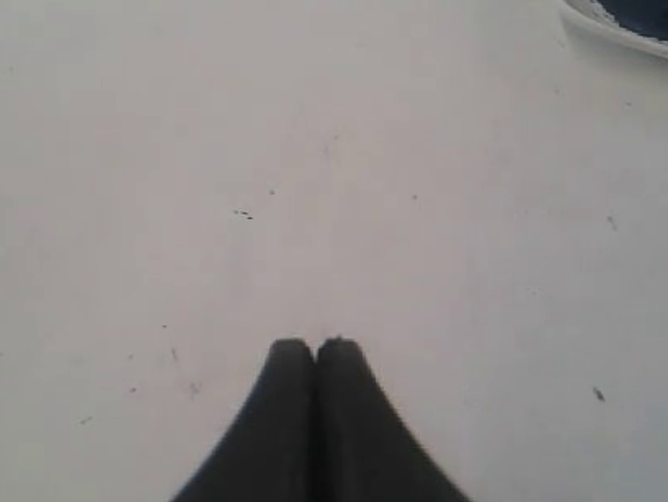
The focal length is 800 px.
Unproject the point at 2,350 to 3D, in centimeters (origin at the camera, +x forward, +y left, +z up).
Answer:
(29.4, 12.1, -3.6)

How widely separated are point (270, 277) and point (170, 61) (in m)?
0.16

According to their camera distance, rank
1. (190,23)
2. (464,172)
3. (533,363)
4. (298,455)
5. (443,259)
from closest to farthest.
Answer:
(298,455) → (533,363) → (443,259) → (464,172) → (190,23)

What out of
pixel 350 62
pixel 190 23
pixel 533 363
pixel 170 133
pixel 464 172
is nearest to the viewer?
pixel 533 363

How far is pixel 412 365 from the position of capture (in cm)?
28.1

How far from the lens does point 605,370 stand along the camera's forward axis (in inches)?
10.90

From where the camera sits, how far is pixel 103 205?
0.34 metres

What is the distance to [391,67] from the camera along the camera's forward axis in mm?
394

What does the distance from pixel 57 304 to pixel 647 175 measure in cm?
24.1

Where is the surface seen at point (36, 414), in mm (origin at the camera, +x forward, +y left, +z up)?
(277, 101, -55)

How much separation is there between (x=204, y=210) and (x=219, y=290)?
0.144 feet

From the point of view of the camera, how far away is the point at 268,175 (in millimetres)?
347

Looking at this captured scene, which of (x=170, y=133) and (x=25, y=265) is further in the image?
(x=170, y=133)

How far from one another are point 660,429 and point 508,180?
116 mm

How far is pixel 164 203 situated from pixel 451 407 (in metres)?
0.15

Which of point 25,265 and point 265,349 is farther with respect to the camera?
point 25,265

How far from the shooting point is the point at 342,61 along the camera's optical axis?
1.312ft

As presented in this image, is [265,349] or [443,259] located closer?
[265,349]

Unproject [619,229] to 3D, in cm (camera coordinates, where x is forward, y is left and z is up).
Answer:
(31.7, -11.0, 0.9)

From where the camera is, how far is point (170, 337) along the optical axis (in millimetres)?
294

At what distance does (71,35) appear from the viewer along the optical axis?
1.406 ft

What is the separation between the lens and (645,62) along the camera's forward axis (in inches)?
15.10
